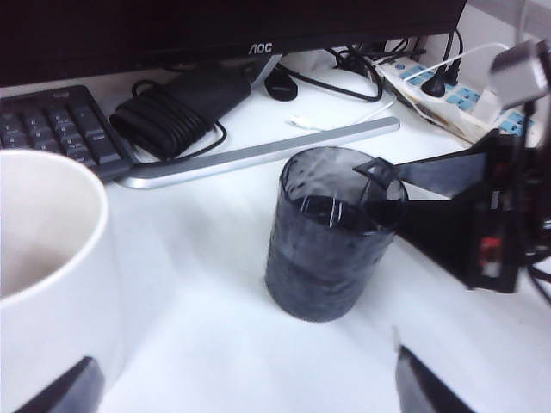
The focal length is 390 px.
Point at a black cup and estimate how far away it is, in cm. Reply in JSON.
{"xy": [339, 212], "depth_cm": 26.7}
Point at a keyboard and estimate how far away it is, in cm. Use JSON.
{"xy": [62, 120], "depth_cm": 33.5}
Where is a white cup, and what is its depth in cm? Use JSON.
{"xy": [60, 298], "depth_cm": 14.0}
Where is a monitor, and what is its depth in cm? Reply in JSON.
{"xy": [56, 39], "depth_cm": 26.6}
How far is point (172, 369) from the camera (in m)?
0.235
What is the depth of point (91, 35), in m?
0.276
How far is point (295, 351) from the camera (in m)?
0.254
